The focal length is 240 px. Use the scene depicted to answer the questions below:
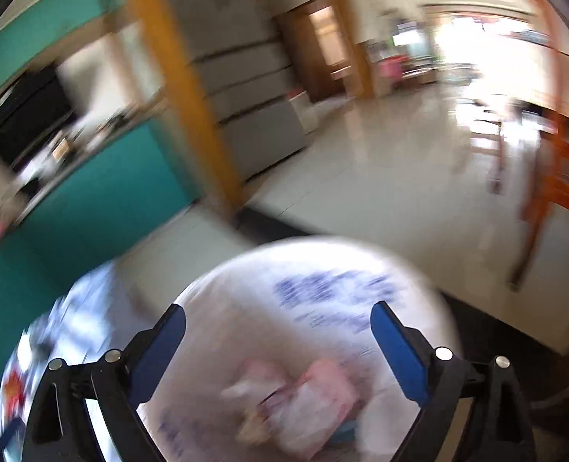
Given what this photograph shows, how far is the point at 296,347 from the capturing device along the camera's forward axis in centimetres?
32.5

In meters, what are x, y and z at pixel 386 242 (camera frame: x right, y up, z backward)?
(0.413, -0.043, -0.916)

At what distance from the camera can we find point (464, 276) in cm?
65.1

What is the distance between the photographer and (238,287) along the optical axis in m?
0.29

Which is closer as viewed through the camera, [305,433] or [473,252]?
[305,433]

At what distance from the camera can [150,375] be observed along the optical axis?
6.6cm

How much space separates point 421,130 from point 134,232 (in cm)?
250.0

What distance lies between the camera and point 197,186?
141.3 centimetres

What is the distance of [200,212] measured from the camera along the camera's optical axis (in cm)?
164.5

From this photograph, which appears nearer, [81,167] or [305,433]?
[305,433]

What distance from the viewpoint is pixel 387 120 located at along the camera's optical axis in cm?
219.7

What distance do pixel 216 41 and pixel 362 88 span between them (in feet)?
9.28

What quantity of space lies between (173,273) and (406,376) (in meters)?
1.29

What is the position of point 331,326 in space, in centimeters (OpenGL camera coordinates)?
(6.2, -12.4, -29.0)

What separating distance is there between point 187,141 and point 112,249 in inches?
40.39

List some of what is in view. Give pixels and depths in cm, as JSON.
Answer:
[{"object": "pink packet", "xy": [322, 387], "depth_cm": 26.4}, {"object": "shiny pale floor", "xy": [392, 189], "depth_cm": 119.7}, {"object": "crumpled white plastic bag", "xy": [299, 415], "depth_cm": 23.5}]

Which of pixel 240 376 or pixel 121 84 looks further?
pixel 121 84

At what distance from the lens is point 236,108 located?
152.8cm
